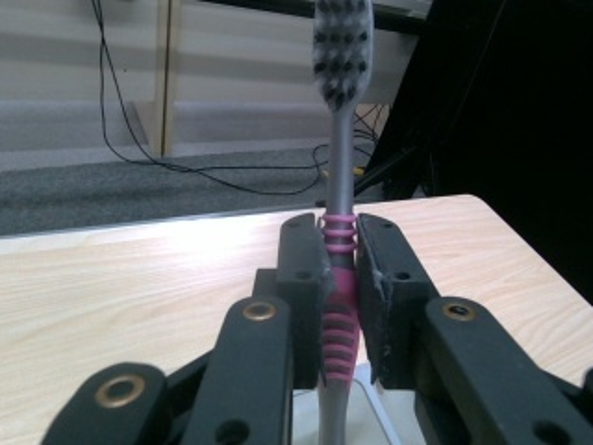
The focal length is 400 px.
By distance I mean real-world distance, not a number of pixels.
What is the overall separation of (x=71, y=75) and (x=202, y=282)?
3.644ft

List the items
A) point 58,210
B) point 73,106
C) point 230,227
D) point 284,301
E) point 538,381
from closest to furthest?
point 538,381 < point 284,301 < point 230,227 < point 58,210 < point 73,106

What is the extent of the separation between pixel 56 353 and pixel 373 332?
0.32 meters

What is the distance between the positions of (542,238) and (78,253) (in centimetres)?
122.8

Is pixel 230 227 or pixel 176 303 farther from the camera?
pixel 230 227

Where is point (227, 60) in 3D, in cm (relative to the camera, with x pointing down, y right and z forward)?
(-56.4, -24.1, 139.8)

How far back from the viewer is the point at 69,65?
3.873ft

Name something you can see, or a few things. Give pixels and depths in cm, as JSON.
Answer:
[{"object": "toothbrush", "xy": [338, 139], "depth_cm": 9.5}, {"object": "worktop", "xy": [45, 297], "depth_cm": 34.5}]

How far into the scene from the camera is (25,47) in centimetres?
109.9

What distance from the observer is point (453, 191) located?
4.891 ft

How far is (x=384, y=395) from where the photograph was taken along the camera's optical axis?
0.790 feet

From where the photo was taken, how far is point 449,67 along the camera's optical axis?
1.38 metres

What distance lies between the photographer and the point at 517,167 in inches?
48.78

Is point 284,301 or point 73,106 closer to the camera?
point 284,301

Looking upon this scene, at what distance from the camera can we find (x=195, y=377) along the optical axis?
67 millimetres

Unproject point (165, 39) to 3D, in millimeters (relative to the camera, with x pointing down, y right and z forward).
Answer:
(-571, -408, 1254)

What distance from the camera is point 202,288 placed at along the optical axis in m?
0.39

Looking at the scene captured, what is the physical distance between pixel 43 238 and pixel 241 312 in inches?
15.59
